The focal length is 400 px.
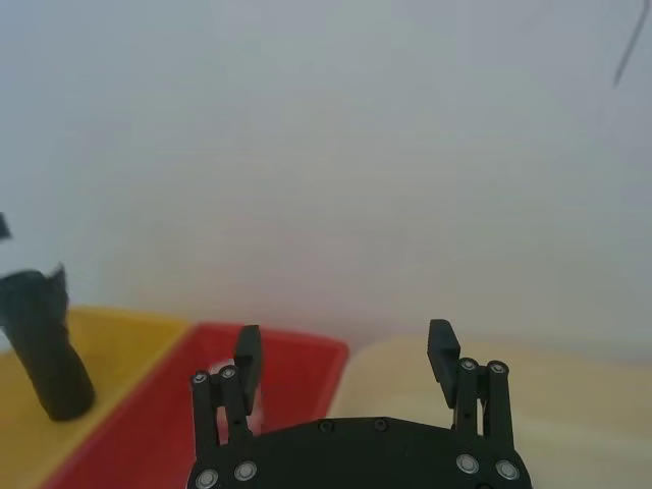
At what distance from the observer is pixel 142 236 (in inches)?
16.46

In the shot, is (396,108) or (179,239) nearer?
(396,108)

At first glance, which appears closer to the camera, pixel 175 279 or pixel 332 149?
pixel 332 149

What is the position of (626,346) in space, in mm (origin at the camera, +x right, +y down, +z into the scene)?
(258, 88, 343)

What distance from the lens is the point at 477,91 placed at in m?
0.293

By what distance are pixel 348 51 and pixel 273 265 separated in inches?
8.04

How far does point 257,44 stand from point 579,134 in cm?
25.1

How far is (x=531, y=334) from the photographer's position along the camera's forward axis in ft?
1.198

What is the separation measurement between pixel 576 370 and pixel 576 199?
139 mm

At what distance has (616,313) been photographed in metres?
0.336

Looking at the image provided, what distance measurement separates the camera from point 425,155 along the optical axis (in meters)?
0.318

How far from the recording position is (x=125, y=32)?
32.8cm

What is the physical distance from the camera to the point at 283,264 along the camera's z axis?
1.288 feet

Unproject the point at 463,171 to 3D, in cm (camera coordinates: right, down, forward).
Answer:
(10.7, -5.8, 31.7)

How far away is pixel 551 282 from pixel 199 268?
337 mm

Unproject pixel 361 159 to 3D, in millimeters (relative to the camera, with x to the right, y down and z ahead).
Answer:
(27, -70, 329)

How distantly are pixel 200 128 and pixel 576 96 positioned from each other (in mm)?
296

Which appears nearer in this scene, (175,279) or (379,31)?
(379,31)

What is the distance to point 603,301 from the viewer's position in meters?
0.337

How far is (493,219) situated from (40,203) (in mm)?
463

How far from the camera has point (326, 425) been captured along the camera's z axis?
0.366ft
